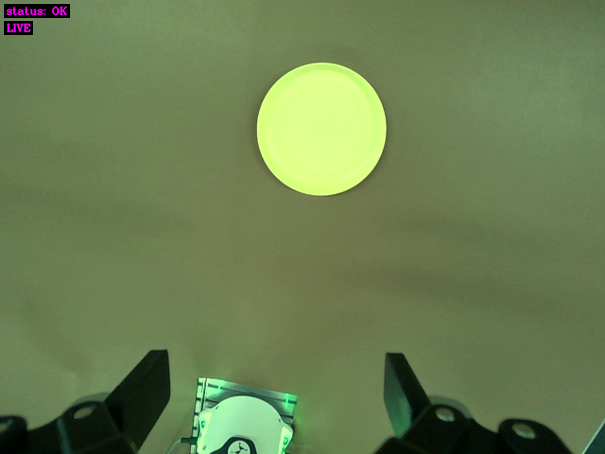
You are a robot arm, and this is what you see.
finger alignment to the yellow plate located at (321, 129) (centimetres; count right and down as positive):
3.9, -16.0
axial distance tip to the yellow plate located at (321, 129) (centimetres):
39.3
